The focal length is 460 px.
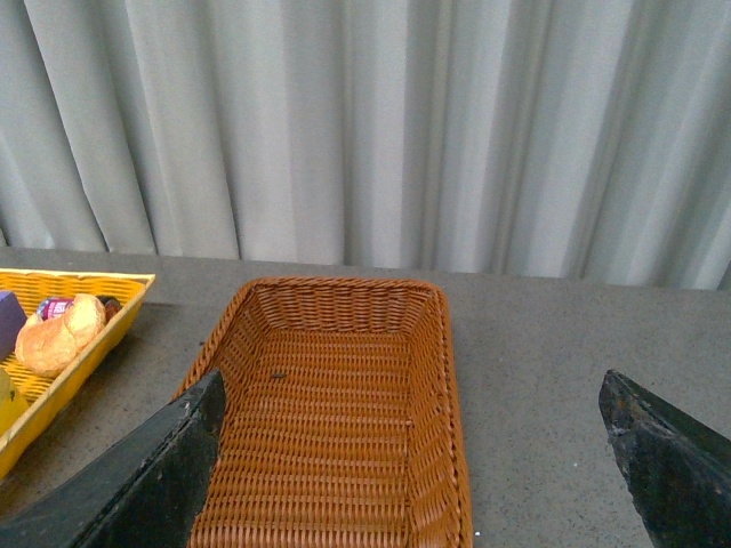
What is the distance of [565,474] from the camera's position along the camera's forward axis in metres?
0.396

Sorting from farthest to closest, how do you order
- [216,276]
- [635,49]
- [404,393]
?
1. [216,276]
2. [635,49]
3. [404,393]

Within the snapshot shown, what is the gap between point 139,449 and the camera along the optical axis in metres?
0.073

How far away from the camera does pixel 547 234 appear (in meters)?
0.679

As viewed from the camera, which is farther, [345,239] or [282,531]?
[345,239]

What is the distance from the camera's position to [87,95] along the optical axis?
605mm

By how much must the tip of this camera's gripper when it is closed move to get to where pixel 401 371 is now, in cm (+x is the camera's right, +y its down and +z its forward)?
(3.0, 7.7, 39.2)

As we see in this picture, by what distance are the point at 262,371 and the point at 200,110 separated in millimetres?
365

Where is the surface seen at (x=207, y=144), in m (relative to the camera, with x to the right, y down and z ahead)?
(-0.223, -0.190, 0.635)

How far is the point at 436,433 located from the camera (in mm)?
377

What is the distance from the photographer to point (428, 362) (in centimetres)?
45.7

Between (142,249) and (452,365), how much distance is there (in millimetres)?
580

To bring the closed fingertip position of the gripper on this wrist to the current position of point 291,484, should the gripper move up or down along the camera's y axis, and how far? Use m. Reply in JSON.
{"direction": "down", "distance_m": 0.146}

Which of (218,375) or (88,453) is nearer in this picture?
(218,375)

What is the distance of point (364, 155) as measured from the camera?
654 millimetres

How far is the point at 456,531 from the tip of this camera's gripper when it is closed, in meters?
0.239

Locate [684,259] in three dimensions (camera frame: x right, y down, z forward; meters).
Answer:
(0.478, -0.030, 0.677)

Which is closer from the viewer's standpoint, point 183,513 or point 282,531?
point 183,513

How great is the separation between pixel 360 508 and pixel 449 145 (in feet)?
1.612

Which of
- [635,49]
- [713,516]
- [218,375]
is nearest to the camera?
[713,516]

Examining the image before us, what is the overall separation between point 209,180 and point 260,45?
20.4 centimetres

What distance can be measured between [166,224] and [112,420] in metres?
0.368

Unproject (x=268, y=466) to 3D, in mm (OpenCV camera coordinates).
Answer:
(-83, 160, 387)

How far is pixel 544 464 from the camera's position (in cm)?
40.5

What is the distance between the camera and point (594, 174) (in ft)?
2.049

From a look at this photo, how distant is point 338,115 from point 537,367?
0.411 m

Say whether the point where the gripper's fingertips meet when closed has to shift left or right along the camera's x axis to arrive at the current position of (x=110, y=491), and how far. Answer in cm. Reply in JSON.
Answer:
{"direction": "left", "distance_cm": 4.4}
